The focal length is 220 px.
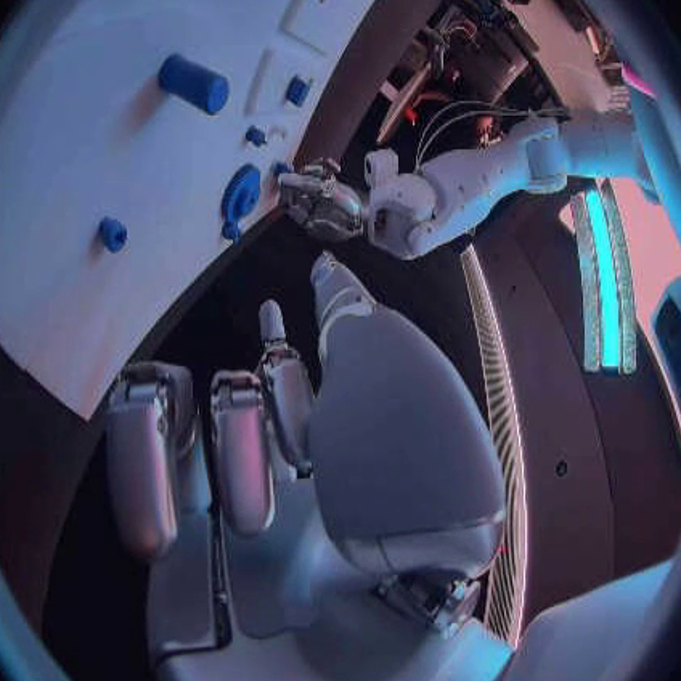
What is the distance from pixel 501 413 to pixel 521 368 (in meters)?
0.318

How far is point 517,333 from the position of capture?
57.18 inches

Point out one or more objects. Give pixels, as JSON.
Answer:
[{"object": "cylinder", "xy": [191, 82]}, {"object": "board", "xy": [65, 127]}]

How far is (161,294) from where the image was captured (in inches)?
6.95

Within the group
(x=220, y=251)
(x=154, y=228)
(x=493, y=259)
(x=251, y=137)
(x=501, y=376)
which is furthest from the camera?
(x=493, y=259)

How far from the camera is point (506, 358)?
1464mm

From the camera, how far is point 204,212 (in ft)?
0.598

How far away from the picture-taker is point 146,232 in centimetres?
11.7

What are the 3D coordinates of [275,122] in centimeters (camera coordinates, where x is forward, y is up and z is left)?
(19.8, 20.4, 7.3)

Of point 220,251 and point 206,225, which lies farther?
point 220,251

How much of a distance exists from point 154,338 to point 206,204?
0.149 m

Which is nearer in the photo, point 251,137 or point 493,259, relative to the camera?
point 251,137

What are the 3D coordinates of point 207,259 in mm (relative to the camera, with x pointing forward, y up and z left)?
(244, 86, 171)

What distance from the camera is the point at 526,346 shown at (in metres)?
1.350

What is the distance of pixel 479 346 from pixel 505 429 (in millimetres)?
688

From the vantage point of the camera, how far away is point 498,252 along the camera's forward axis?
1.953 meters

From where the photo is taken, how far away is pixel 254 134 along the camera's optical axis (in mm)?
169

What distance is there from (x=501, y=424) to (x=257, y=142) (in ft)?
5.884
